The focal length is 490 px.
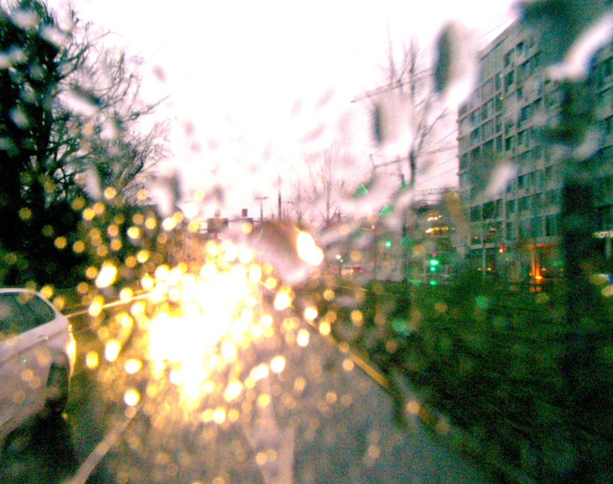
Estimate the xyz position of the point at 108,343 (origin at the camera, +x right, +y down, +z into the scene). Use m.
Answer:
(-3.37, 1.70, 7.78)

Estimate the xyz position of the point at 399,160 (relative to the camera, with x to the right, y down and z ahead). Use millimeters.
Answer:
(1767, -1626, 10441)

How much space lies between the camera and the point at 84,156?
28823 millimetres

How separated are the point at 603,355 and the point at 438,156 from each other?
4.62 m

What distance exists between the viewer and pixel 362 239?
61279 millimetres

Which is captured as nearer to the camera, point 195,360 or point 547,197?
point 195,360

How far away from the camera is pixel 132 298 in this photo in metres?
25.9

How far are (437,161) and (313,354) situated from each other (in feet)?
15.5

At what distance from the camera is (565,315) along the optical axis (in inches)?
605

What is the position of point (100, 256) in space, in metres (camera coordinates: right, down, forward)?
(-12.94, 0.90, 28.86)

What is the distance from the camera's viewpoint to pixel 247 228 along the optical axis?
54.6 metres

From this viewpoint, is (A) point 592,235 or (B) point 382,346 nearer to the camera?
(B) point 382,346

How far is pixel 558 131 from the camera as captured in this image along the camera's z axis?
6029 cm

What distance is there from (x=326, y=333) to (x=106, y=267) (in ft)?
66.7

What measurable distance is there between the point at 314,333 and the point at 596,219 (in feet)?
166

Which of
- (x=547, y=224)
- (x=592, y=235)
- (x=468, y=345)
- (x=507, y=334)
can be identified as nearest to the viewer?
(x=468, y=345)

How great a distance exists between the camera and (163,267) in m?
57.6

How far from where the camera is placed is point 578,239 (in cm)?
5637

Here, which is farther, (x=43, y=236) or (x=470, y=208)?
(x=470, y=208)

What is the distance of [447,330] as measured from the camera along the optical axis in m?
12.0

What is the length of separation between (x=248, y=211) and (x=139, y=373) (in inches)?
1873

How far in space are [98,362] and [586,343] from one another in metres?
8.87

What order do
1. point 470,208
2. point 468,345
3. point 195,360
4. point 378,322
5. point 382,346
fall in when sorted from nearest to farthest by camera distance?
point 195,360
point 382,346
point 468,345
point 378,322
point 470,208
